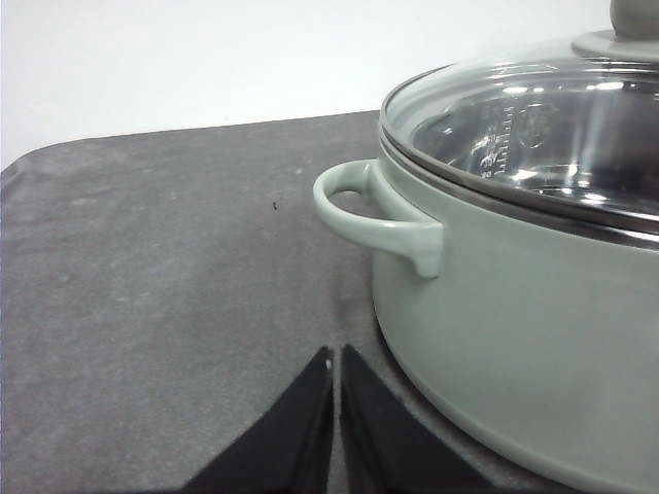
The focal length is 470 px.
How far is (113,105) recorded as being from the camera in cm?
67.4

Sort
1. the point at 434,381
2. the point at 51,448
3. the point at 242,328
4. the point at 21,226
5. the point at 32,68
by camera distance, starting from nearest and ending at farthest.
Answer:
the point at 434,381 → the point at 51,448 → the point at 242,328 → the point at 21,226 → the point at 32,68

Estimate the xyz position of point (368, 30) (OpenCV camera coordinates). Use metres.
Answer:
(0.036, -0.309, 0.672)

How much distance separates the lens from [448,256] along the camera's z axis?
0.18m

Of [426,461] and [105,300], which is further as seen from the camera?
[105,300]

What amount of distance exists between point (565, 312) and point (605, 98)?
0.22 metres

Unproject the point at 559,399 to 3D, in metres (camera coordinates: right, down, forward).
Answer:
(0.079, 0.056, 0.172)

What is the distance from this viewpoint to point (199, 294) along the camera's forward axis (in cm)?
35.8

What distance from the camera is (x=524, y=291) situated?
0.16 m

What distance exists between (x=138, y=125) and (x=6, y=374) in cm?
47.9

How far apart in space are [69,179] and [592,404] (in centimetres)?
60.0

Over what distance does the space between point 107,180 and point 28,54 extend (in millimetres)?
236

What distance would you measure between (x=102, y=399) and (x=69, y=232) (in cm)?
24.0

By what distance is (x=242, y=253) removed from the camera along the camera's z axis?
403 mm

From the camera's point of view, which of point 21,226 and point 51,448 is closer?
point 51,448

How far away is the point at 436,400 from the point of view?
0.763 ft

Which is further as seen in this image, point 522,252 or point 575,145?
point 575,145

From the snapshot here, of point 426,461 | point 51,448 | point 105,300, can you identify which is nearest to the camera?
point 426,461

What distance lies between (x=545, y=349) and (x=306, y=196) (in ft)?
1.17

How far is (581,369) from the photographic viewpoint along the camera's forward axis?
0.16 m

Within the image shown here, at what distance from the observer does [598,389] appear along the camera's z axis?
0.16 metres

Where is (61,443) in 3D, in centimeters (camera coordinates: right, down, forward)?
(-15.2, 10.6, 25.3)

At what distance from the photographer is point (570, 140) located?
1.080 feet
